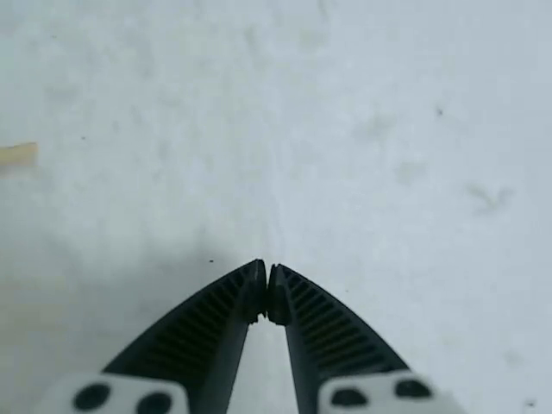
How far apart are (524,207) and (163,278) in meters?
0.16

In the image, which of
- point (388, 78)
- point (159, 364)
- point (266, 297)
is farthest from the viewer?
point (388, 78)

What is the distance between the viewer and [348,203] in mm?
160

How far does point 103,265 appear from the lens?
0.445 ft

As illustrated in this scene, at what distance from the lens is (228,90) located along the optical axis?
6.10 inches

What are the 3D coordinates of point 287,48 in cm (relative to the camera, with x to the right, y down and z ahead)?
(0.1, -6.7, 16.4)

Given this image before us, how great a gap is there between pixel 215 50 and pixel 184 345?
11.6cm

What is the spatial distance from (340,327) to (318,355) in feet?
0.04

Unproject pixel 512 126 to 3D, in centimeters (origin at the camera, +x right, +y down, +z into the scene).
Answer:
(10.7, -3.8, 18.5)

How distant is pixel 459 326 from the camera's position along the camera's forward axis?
0.538 ft

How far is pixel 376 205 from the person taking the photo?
16.3 centimetres

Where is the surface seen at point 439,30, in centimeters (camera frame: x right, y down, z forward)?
(7.2, -8.3, 18.3)

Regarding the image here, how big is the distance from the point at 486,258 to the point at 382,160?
0.06 m

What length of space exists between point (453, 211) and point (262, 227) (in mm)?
85

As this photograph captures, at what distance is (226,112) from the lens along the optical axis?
154mm

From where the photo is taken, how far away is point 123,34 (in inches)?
5.84

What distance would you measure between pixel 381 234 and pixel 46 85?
0.455ft

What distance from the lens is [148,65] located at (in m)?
0.15

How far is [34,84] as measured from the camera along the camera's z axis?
0.14m

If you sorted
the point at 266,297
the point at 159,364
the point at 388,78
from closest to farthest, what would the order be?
the point at 159,364 → the point at 266,297 → the point at 388,78

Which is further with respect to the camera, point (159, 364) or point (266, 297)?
point (266, 297)

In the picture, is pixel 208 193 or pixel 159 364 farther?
pixel 208 193

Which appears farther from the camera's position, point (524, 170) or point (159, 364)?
point (524, 170)
